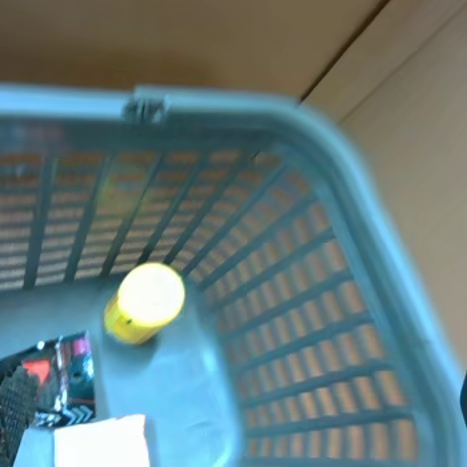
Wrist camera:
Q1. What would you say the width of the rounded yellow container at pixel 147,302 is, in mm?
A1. Close to 56 millimetres.

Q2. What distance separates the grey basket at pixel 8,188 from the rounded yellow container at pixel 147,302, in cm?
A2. roughly 16.0 centimetres

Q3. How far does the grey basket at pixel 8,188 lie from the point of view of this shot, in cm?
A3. 27.7 centimetres from the camera.

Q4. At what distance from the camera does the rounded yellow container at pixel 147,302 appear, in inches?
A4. Approximately 15.4 inches.

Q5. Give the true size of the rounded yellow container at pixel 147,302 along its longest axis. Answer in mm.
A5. Probably 86 millimetres.

